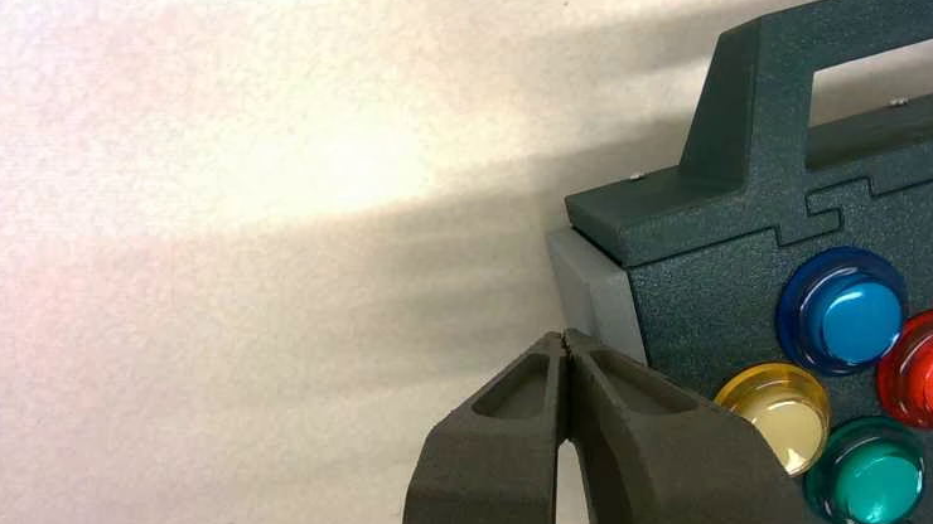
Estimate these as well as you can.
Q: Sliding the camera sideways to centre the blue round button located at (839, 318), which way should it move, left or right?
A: right
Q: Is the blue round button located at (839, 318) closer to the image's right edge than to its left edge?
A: yes
